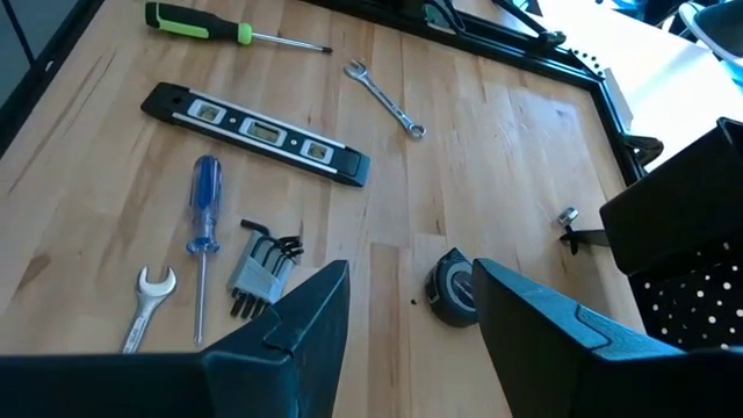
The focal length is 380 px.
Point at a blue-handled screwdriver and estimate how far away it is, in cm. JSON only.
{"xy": [206, 221], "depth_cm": 31.7}
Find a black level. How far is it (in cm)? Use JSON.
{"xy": [257, 132], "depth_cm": 38.1}
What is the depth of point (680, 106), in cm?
94.1
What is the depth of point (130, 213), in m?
0.317
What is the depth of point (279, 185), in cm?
37.5
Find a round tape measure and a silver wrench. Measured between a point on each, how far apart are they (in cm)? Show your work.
Round tape measure: pixel (452, 289), depth ≈ 34.2 cm
Silver wrench: pixel (383, 99), depth ≈ 48.0 cm
Difference across the image ≈ 22.2 cm
Depth difference = 48.0 - 34.2 = 13.8 cm
Total distance = √(difference across the image² + depth difference²) = √(22.2² + 13.8²) = 26.1 cm
